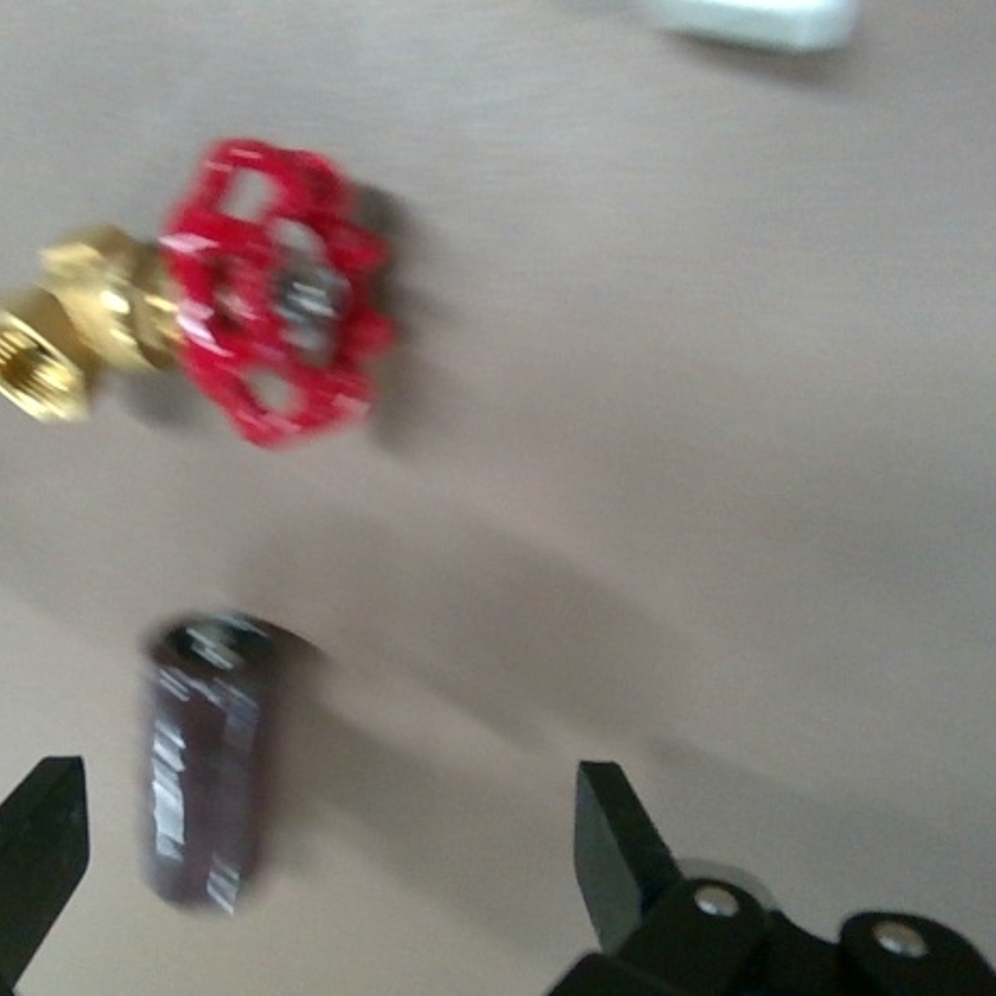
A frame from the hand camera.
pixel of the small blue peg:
not found
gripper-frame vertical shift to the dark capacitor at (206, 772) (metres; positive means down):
-0.001
